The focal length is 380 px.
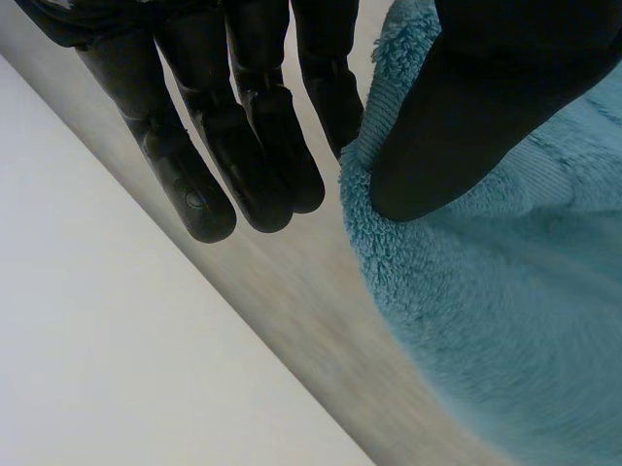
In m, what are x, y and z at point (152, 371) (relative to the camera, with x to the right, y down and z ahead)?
(-0.236, 0.200, 0.560)

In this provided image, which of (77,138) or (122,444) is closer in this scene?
(122,444)

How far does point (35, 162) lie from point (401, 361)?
28.59 inches

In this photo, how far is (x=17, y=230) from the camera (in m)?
0.61

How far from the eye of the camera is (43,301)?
567 mm

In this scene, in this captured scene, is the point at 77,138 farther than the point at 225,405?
Yes

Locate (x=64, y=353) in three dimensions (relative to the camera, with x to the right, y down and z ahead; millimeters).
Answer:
(-353, 168, 540)

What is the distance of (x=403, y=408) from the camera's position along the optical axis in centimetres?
56.4

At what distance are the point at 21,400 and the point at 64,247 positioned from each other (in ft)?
0.78

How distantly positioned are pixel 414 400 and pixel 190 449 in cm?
32.3

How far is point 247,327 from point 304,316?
103 mm

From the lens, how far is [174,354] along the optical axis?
582mm

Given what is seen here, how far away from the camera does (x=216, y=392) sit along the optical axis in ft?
1.86

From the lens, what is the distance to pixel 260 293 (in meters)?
0.64

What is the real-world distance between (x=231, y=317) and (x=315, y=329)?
0.14 m

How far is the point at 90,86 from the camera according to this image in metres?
0.77

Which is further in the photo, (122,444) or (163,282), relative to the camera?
(163,282)

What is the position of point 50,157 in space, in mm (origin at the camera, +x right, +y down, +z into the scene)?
(-489, -147, 706)

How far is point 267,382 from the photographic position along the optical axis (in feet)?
1.97

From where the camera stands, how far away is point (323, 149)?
620 mm

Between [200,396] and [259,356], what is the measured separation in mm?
108
